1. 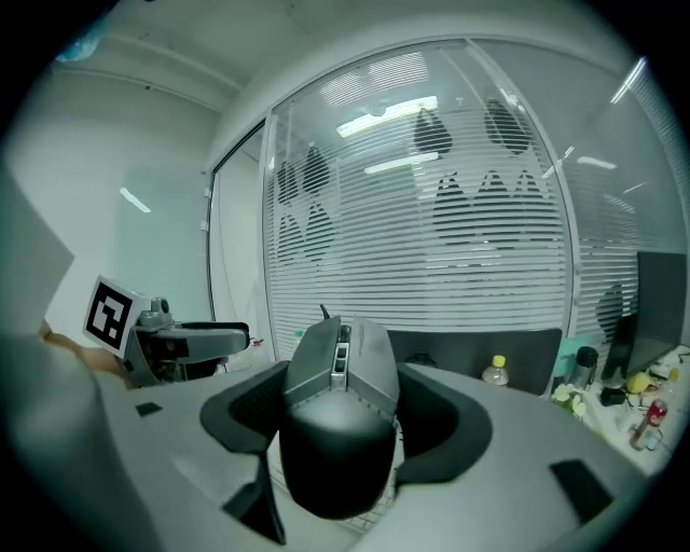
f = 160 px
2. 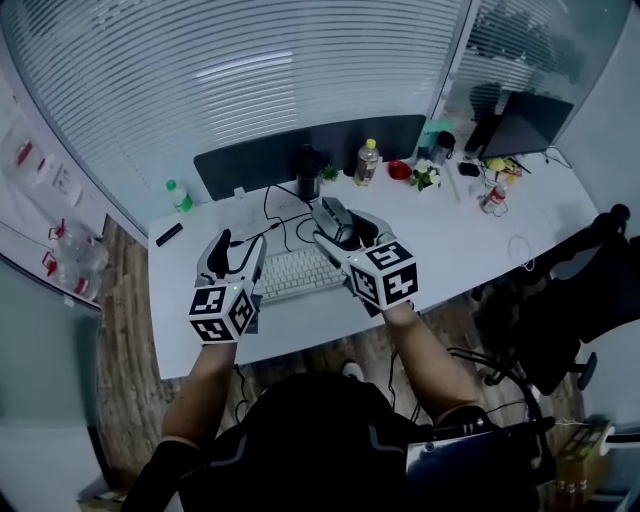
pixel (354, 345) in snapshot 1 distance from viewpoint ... 0.101 metres
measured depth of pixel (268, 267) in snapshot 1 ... 0.794 metres
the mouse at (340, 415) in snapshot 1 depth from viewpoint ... 0.071 metres
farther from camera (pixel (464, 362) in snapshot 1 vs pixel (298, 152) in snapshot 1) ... pixel (298, 152) in snapshot 1
